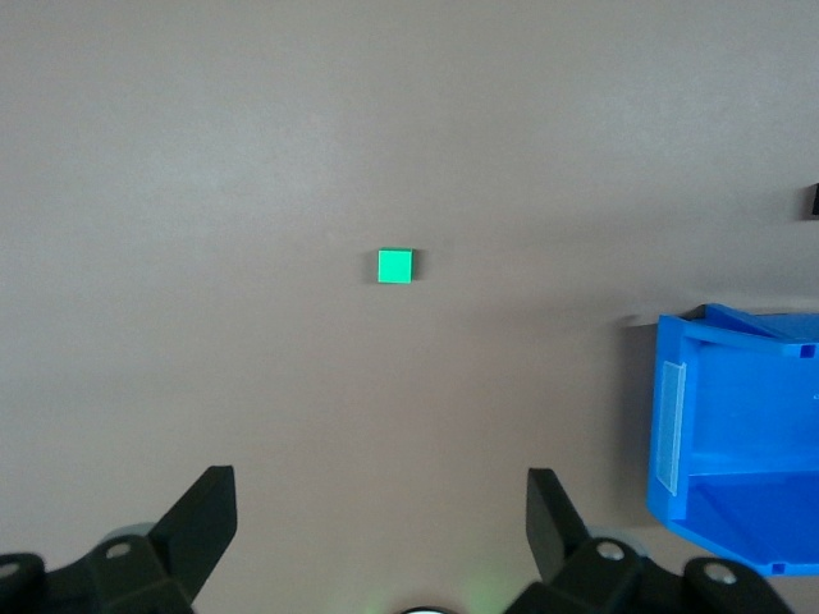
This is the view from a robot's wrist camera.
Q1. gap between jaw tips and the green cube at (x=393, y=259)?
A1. 43.3 centimetres.

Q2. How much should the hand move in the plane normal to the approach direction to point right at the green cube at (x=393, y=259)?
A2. Left 1.4 centimetres / up 8.8 centimetres.

